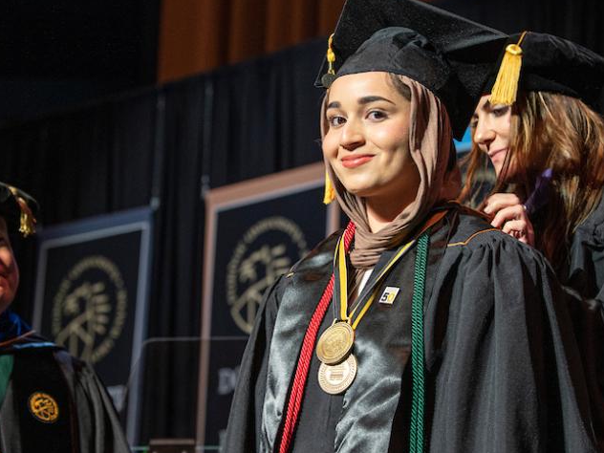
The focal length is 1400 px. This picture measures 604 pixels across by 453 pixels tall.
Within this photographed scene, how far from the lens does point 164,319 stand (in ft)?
26.1

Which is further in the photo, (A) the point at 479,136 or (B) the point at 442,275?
(A) the point at 479,136

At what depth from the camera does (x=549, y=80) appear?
9.39 ft

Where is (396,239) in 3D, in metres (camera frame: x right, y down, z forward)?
(0.16, 0.02, 2.42)

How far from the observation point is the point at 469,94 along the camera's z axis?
8.47 ft

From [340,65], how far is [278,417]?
2.27 ft

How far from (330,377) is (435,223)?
1.10 feet

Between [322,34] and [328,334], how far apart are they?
5.70 meters

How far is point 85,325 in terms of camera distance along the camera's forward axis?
838cm

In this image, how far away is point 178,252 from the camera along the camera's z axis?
8.02 m

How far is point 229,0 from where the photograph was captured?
338 inches

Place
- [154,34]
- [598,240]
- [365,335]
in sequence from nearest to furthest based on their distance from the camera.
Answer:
1. [365,335]
2. [598,240]
3. [154,34]

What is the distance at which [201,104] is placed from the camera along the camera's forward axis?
8.11 metres

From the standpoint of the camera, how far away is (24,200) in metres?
3.94

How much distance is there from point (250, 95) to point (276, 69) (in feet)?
0.76

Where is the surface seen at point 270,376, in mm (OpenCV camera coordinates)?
(-54, 259, 2430)

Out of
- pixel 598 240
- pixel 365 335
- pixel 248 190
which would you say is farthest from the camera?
pixel 248 190

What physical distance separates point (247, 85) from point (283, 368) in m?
5.56

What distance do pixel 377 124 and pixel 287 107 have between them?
5201 mm

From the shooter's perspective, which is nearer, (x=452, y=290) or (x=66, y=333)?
(x=452, y=290)

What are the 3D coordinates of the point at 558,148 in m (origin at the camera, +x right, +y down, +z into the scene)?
(0.52, -0.16, 2.82)

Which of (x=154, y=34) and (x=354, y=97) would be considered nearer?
(x=354, y=97)

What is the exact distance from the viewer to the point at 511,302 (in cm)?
223
